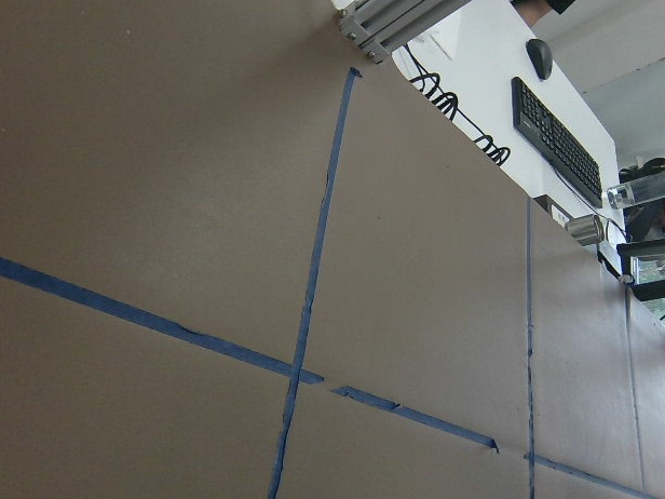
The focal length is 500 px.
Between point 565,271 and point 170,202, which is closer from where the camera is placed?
point 170,202

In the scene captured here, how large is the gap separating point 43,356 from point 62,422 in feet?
0.130

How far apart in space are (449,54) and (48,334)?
0.811 meters

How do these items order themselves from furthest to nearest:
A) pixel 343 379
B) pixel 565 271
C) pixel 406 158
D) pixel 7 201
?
pixel 565 271 → pixel 406 158 → pixel 343 379 → pixel 7 201

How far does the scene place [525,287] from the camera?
28.80 inches

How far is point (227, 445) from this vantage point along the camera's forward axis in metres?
0.357

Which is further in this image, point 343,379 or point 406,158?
point 406,158

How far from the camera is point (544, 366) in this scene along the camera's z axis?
71.6 centimetres

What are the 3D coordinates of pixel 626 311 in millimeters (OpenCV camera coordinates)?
(599, 127, 1023)

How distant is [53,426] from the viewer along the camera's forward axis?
287 mm

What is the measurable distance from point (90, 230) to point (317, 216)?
0.676 feet

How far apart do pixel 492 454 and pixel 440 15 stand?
488 millimetres

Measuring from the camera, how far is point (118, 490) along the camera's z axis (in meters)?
0.301

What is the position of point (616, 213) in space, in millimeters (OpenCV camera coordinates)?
(786, -100, 1388)

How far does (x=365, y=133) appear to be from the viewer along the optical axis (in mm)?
554

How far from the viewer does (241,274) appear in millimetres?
399

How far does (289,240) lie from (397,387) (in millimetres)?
183

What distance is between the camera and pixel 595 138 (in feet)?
4.740

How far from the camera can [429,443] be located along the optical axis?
0.506m

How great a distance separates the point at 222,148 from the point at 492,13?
0.917 metres

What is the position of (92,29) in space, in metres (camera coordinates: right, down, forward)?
(-0.173, -0.159, 0.361)

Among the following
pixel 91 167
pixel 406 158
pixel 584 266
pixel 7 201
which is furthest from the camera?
pixel 584 266

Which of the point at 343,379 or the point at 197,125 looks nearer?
the point at 197,125
